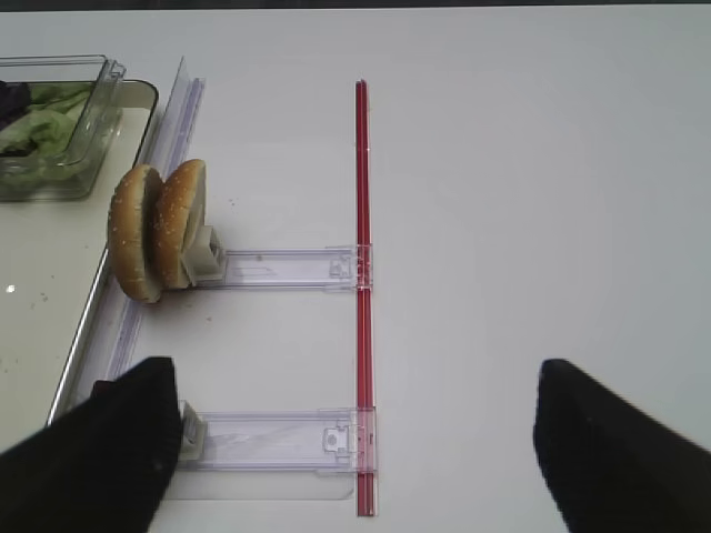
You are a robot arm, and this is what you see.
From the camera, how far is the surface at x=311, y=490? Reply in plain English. Approximately 31.7 centimetres.
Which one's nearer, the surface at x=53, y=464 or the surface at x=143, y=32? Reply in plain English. The surface at x=53, y=464 is in front.
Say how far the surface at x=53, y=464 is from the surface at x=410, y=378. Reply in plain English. About 29.6 centimetres.
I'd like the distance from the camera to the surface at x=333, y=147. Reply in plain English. About 48.9 centimetres.
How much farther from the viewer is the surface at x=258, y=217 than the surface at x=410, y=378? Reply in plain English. 8.3 centimetres more distance.
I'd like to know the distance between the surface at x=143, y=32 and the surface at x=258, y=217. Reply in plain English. My estimate is 30.2 centimetres.
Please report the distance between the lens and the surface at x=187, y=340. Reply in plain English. 37.5 centimetres or so.
